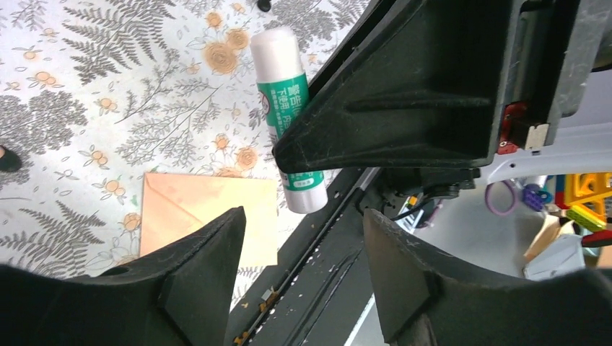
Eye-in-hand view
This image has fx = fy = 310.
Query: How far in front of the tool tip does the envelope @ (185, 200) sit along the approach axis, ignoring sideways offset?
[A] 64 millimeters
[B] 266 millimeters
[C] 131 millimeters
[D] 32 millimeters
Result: [C]
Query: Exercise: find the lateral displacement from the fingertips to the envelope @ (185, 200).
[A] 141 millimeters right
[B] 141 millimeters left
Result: [B]
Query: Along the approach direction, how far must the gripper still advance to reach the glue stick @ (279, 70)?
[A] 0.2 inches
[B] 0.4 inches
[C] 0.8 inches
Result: [C]
